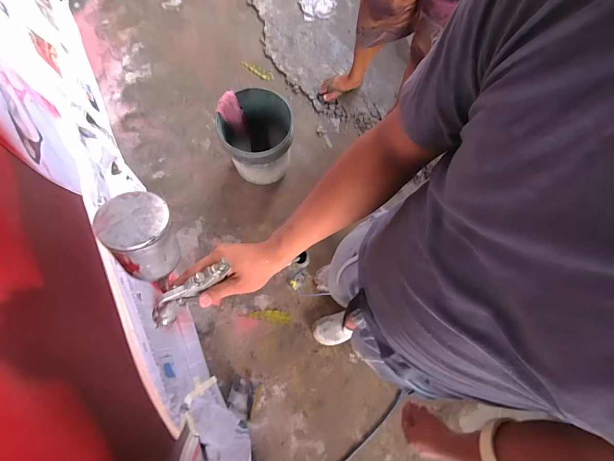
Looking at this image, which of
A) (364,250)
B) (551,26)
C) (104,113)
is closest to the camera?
(551,26)

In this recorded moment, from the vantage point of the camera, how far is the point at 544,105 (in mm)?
210

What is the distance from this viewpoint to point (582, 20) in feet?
0.614

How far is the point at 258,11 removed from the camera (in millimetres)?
1970

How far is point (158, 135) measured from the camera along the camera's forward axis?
65.84 inches

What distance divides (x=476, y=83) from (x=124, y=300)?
32.23 inches

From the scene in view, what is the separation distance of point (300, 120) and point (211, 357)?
120.9 centimetres

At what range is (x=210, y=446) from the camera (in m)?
0.816

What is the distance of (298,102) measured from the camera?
1.743 metres

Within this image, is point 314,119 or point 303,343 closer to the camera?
point 303,343

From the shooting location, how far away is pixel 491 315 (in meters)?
0.294

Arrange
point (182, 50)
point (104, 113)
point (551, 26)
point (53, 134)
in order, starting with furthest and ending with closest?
point (182, 50), point (104, 113), point (53, 134), point (551, 26)

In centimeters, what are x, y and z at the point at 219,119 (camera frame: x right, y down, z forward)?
(-34.3, -43.3, 128.0)

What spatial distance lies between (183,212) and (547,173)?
59.82 inches

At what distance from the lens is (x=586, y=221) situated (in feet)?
0.654

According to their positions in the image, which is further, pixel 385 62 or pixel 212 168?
pixel 385 62

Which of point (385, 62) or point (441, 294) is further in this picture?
point (385, 62)

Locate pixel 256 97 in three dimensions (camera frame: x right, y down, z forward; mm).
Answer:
(-211, -559, 1378)

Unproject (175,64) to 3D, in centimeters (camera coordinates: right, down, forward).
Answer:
(-73.2, -92.4, 182.5)

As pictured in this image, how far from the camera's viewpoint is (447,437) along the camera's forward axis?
546 mm

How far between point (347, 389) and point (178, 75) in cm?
180.4

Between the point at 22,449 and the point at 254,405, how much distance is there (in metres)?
1.031

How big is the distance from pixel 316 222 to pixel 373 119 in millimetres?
1470
